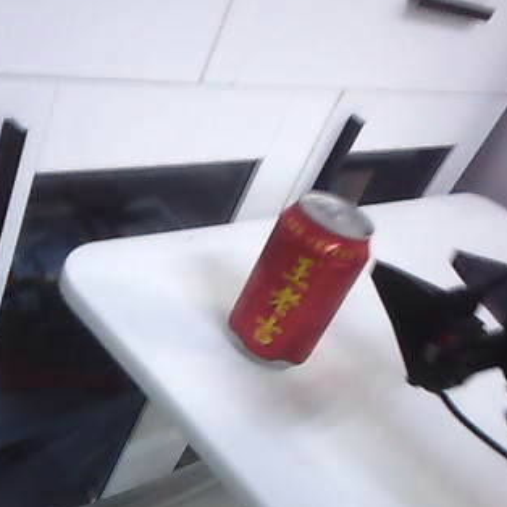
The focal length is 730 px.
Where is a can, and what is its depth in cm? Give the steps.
Pixel: (301, 281)
Opposite edges: (261, 360), (343, 199)
Size in pixels = sqrt((343 - 261)^2 + (360 - 199)^2) = 181 px
True size ≈ 12.1 cm
Distance = focal length * true size / size in pixels = 730 * 12.1 / 181 = 48.8 cm
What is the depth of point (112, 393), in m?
0.817
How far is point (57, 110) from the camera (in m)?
0.489
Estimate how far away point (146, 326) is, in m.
0.502
